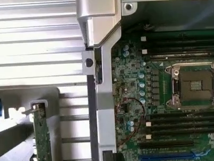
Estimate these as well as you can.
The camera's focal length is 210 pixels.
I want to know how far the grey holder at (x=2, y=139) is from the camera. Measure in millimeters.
264mm
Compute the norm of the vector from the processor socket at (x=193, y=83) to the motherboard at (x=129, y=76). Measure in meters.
0.109m
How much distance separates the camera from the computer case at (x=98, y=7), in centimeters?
20.4cm
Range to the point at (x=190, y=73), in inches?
14.0in
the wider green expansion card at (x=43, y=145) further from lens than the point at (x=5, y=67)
no
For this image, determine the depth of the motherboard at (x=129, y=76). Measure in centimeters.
35.3cm
